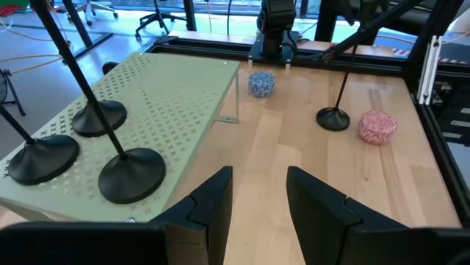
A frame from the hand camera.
Q: What's nearer the camera in this picture, the black candle stick holder at (x=131, y=177) or the blue patterned puck at (x=261, y=78)? Return JSON.
A: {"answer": "black candle stick holder"}
Q: i wonder if the blue patterned puck at (x=261, y=78) is wider than 11 cm
Return JSON.
A: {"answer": false}
